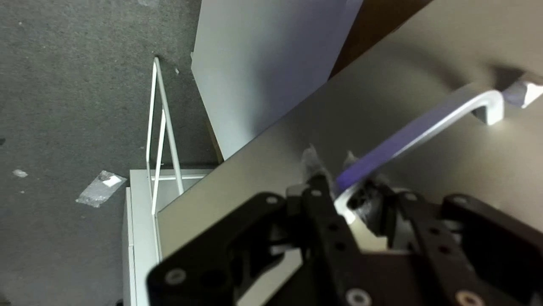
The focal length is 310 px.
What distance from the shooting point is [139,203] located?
5.019 ft

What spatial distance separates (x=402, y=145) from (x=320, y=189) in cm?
4.4

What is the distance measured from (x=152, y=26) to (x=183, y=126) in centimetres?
48.2

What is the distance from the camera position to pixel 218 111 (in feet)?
2.815

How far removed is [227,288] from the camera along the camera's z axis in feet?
0.283

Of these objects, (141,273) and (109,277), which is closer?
(141,273)

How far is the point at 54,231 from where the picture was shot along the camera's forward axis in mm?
1724

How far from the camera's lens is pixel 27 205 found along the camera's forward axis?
153.9cm

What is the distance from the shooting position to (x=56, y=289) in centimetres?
209.7

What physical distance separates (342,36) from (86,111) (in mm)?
1270

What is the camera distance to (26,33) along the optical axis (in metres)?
1.051

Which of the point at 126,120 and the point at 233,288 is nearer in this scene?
the point at 233,288

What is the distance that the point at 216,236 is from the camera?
0.098 metres

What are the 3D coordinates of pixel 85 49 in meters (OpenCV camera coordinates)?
(-0.687, -0.376, 1.132)

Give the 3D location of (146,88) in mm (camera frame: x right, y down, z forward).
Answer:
(-534, -269, 1300)

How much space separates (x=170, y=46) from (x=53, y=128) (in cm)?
61.8

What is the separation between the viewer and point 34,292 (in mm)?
2052

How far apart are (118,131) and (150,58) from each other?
1.319 ft

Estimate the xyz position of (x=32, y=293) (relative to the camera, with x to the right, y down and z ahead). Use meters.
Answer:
(-1.586, 0.922, 2.046)

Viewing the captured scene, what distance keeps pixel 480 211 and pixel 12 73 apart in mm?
1464

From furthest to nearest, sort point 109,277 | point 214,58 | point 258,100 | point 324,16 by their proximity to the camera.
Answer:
1. point 109,277
2. point 214,58
3. point 258,100
4. point 324,16

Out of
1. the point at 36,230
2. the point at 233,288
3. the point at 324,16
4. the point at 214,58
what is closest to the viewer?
the point at 233,288
